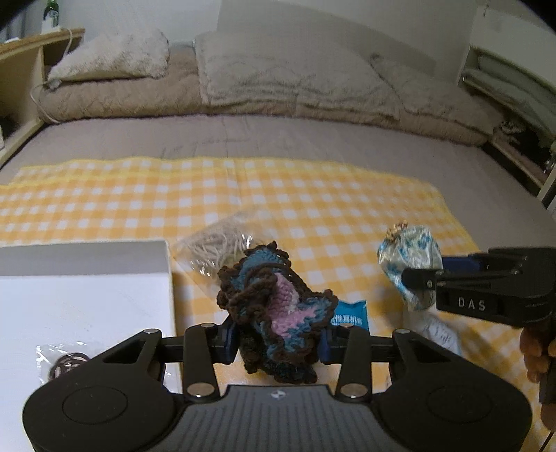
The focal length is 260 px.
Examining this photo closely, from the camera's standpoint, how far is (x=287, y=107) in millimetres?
682

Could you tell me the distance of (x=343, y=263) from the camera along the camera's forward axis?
1.099 ft

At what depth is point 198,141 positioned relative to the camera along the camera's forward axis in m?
0.507

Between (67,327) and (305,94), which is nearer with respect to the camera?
(67,327)

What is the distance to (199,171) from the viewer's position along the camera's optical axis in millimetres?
418

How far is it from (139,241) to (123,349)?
0.638 ft

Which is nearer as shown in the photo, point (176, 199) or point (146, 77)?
point (176, 199)

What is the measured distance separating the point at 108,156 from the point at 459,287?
1.873ft

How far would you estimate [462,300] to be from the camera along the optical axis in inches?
5.33

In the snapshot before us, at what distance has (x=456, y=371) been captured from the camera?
5.6 centimetres

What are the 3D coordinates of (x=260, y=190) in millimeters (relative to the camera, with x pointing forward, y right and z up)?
(411, -26, 103)

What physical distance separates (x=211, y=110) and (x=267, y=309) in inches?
26.39

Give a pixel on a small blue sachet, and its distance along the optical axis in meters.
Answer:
(349, 313), 0.266 meters

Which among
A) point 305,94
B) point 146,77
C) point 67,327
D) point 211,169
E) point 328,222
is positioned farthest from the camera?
point 305,94

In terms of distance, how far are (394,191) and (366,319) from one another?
34.4 cm

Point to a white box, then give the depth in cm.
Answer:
[83, 264], 23.1 cm

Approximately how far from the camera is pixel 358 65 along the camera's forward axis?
2.459 feet

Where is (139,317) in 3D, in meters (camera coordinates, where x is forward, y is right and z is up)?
(0.231, -0.140, -0.064)

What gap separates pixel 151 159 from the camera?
41.6 cm
